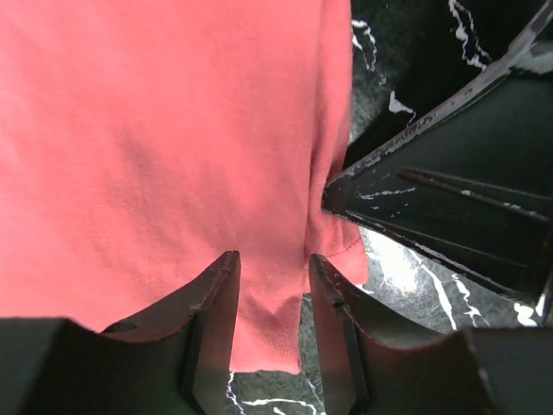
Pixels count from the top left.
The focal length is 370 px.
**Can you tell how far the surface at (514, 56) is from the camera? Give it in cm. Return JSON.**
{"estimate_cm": 9.0}

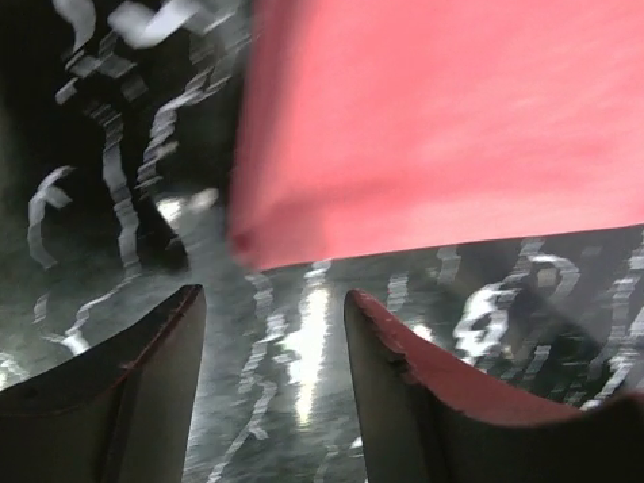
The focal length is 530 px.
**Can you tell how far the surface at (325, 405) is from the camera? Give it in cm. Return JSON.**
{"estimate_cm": 22.0}

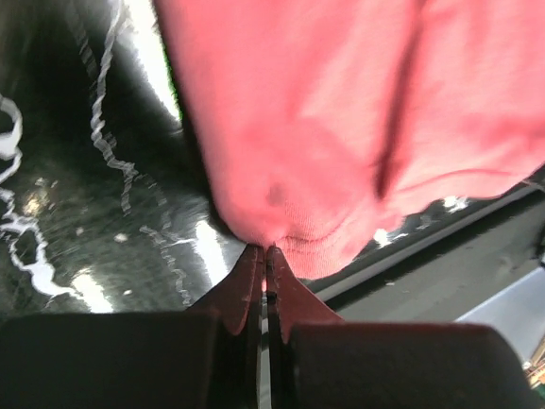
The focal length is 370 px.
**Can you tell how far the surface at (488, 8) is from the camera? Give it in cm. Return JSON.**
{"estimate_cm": 15.9}

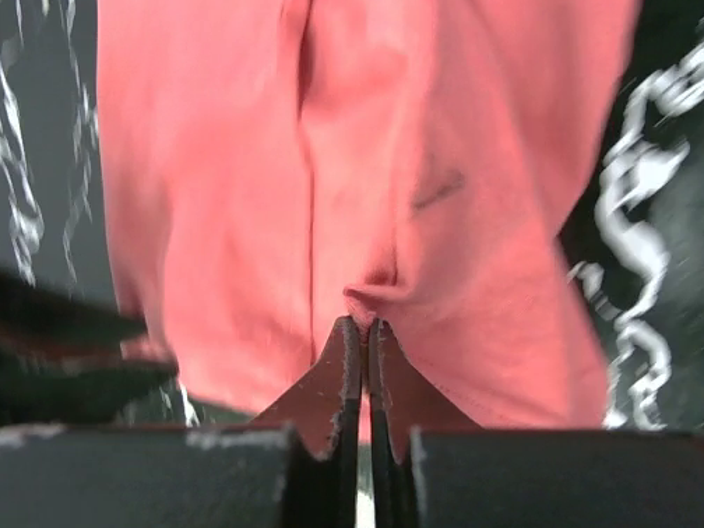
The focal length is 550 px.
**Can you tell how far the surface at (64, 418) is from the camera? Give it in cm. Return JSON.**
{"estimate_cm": 23.4}

